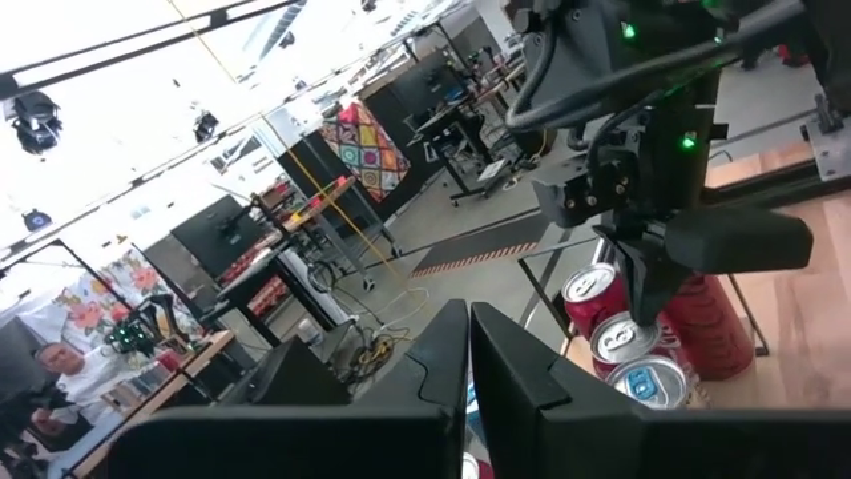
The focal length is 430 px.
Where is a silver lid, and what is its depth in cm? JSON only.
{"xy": [652, 379], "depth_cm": 26.7}
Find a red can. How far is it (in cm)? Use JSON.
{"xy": [705, 319], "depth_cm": 35.3}
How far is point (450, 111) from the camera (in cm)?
426.0
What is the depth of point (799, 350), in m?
0.409
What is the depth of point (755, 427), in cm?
3.5
